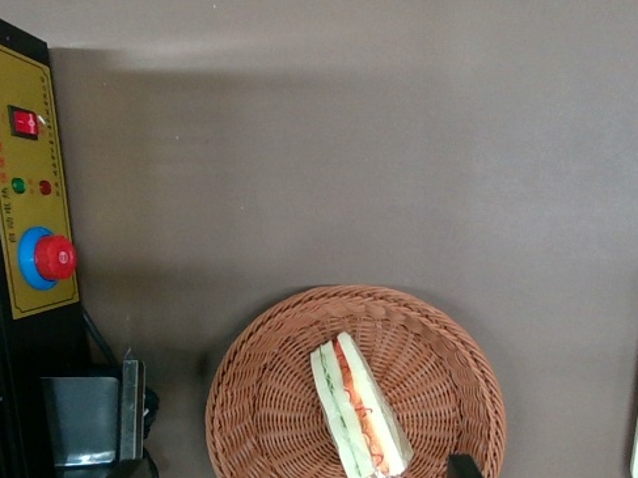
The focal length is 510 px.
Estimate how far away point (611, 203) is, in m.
0.499
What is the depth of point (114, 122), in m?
0.506
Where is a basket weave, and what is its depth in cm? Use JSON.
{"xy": [275, 461], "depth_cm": 54.6}
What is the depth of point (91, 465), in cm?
50.4
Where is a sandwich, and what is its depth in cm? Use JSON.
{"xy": [371, 444], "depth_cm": 42.9}
